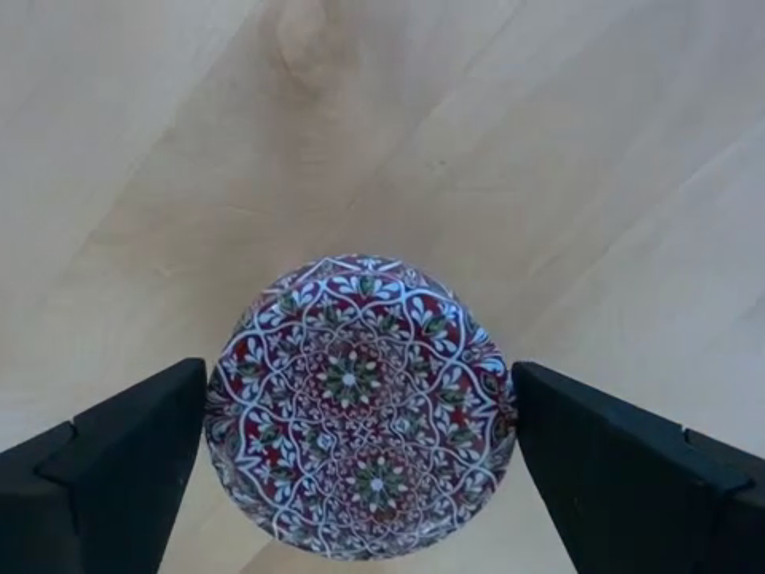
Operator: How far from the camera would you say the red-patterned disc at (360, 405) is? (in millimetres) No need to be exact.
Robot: ~99 millimetres
